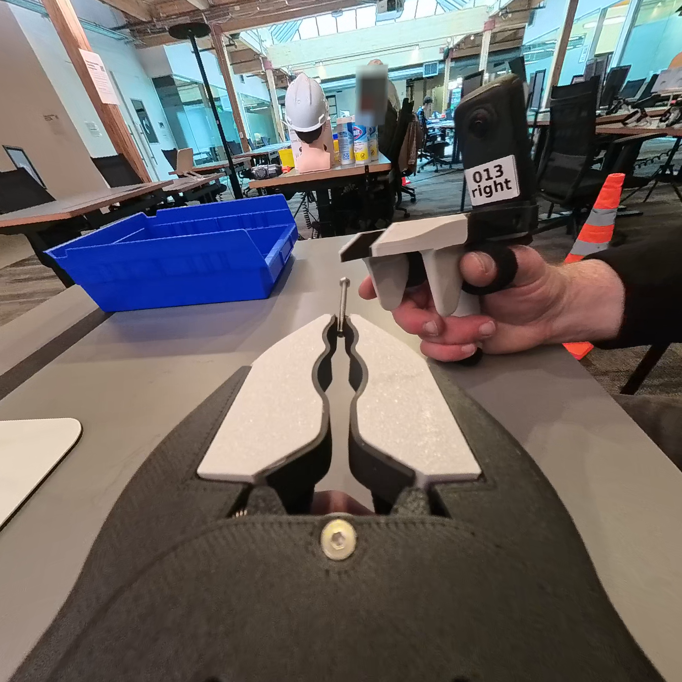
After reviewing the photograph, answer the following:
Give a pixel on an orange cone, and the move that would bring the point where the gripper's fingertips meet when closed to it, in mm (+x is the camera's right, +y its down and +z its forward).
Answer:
[601,228], offset (989, -415, 942)

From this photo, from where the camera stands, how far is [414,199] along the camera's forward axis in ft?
12.403

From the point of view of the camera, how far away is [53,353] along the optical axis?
0.366 meters

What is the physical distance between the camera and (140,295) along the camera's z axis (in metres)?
0.418

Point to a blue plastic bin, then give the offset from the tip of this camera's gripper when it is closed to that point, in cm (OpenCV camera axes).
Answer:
[177, 258], offset (-21.3, -9.7, 23.0)

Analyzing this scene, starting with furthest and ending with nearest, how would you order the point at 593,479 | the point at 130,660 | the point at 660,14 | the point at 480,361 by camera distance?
the point at 660,14 > the point at 480,361 > the point at 593,479 > the point at 130,660

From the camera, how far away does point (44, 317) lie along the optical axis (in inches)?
18.16

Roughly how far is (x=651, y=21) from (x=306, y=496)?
7.416 m

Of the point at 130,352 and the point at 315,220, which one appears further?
the point at 315,220

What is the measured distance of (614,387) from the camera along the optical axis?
44.87 inches

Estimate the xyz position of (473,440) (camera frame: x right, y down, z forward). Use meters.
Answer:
(0.033, 0.024, 0.070)

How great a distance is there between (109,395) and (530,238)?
42.0 cm

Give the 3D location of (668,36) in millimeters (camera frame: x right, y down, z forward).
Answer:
(4411, -4100, 3856)

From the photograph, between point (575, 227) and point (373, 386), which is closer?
point (373, 386)

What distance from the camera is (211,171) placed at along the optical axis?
3.871 m

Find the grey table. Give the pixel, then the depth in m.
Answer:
(147, 369), 0.314 m

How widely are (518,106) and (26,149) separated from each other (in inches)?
310.48

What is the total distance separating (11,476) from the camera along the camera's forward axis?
0.220m

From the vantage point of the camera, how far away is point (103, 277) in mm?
398

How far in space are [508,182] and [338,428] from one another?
0.230 metres
